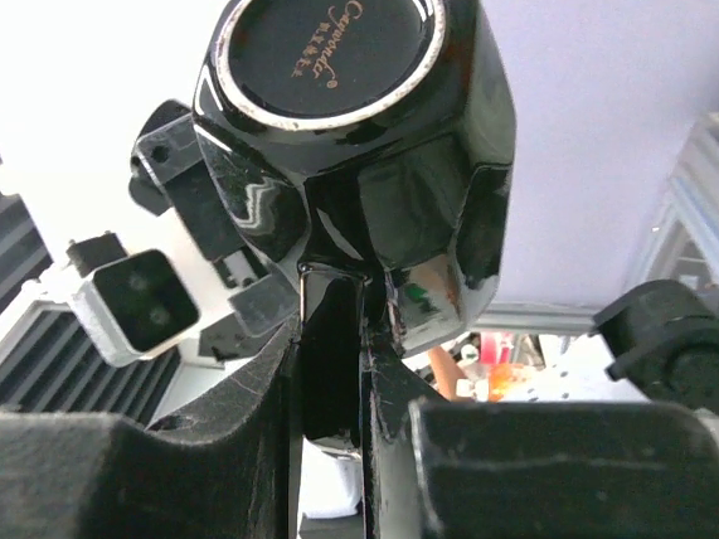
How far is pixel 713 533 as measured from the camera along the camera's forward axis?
0.031m

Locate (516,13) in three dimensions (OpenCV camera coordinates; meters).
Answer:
(0.153, -0.250, 0.479)

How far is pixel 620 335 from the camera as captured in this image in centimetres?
34.7

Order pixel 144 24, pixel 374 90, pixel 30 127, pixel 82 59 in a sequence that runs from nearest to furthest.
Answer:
1. pixel 374 90
2. pixel 144 24
3. pixel 82 59
4. pixel 30 127

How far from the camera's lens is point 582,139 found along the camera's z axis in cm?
55.5

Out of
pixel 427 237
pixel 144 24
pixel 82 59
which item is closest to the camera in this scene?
pixel 427 237

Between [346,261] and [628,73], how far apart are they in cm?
51.5

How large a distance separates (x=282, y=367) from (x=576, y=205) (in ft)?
1.954

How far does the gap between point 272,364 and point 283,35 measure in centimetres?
6.6

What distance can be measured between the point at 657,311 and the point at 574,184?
299 mm

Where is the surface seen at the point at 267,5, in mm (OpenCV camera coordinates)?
(-19, -55, 102)

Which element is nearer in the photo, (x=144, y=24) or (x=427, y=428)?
(x=427, y=428)

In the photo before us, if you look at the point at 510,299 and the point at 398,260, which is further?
the point at 510,299

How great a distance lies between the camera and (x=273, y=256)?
120 millimetres

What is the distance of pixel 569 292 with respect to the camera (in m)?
0.719

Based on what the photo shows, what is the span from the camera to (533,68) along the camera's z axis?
51.2 centimetres

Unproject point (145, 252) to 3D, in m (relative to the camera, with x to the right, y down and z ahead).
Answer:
(-0.102, -0.008, 0.234)

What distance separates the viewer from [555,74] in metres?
0.513

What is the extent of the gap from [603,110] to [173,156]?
1.584 feet

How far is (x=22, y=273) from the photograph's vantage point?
8.399 ft

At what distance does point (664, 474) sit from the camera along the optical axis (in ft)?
0.108

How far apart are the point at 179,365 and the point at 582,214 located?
10.266 feet

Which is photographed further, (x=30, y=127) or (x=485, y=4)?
(x=30, y=127)
